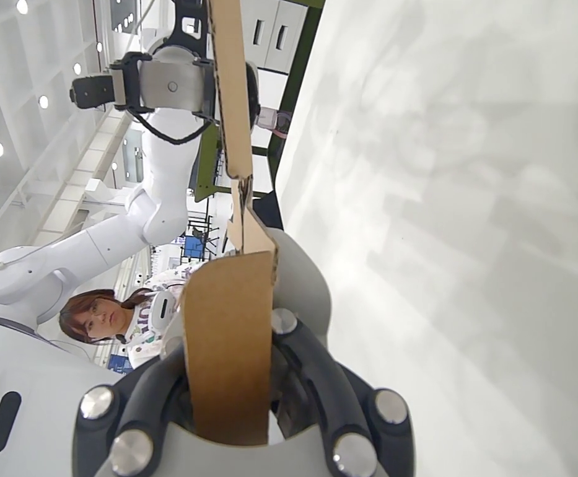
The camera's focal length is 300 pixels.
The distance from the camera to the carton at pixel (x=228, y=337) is 7.5 centimetres.
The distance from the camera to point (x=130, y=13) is 513.7 centimetres.
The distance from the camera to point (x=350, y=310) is 34.4 centimetres.
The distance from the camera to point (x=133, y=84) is 22.9 centimetres.
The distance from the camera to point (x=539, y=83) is 16.2 centimetres.
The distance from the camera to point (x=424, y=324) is 23.3 centimetres.
